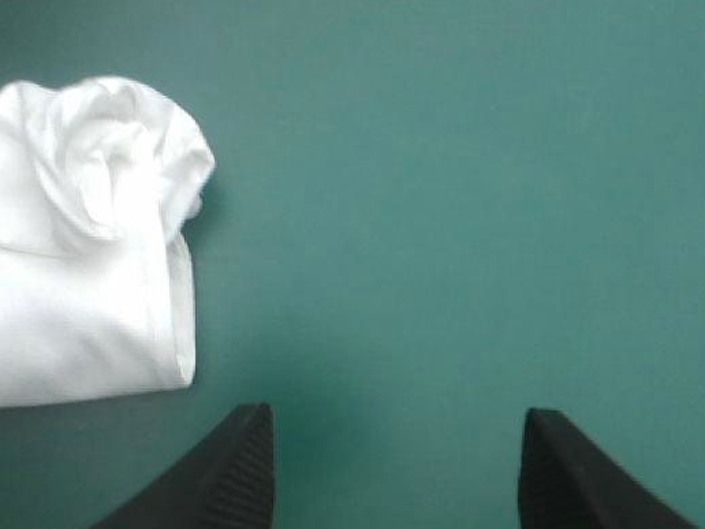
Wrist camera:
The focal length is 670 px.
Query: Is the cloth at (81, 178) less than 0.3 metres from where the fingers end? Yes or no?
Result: yes
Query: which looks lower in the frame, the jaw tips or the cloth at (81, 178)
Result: the jaw tips
